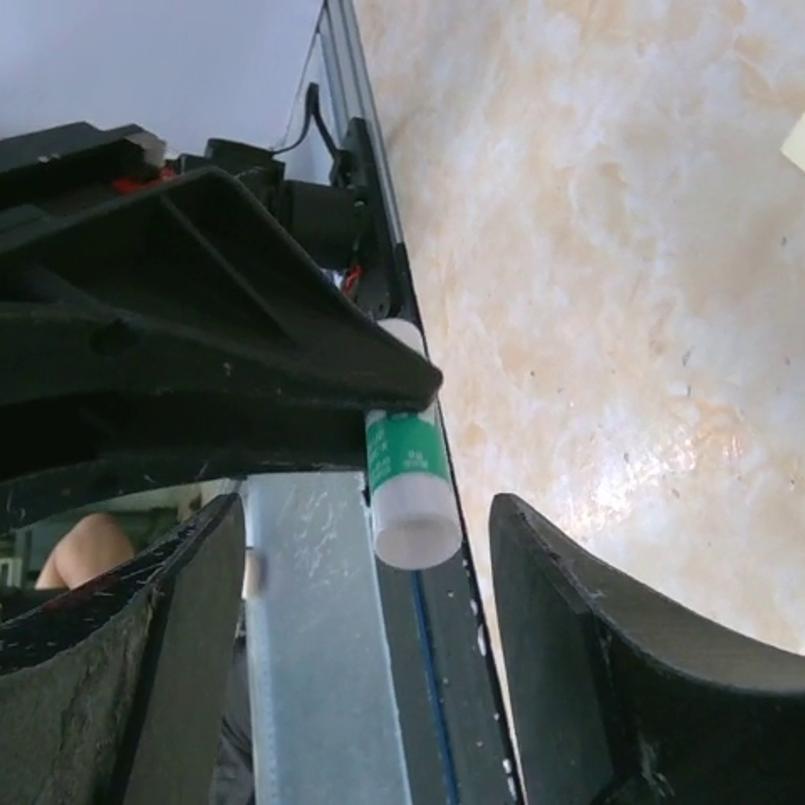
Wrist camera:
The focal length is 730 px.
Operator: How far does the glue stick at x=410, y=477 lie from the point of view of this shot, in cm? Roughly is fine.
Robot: 16 centimetres
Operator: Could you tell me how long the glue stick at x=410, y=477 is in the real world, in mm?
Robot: 38 millimetres
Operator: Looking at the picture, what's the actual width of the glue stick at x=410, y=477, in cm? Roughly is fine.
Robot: 2 centimetres
